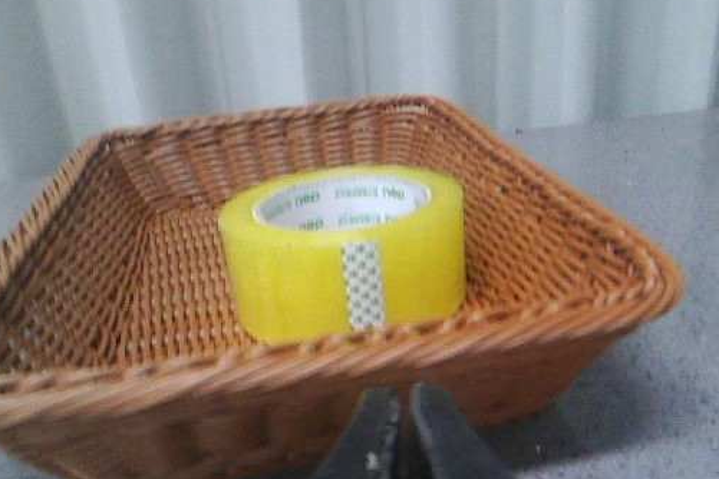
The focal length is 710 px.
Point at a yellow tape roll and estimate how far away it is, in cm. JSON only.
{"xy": [350, 248], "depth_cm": 27.8}
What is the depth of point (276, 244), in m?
0.28
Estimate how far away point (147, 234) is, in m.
0.43
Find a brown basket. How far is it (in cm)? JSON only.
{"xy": [96, 353], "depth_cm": 29.4}
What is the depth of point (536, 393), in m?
0.25
